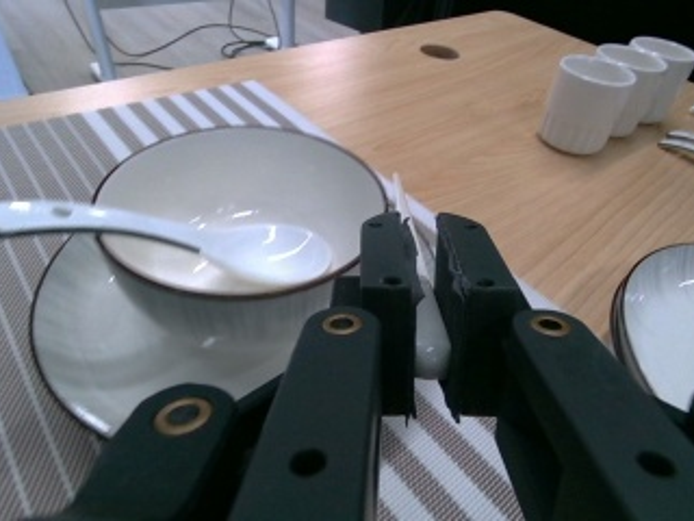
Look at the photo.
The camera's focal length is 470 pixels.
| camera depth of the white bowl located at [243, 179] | 240 mm |
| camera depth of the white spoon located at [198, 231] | 203 mm |
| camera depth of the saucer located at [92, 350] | 208 mm |
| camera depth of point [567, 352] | 66 mm |
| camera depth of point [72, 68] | 1883 mm |
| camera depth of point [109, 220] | 174 mm |
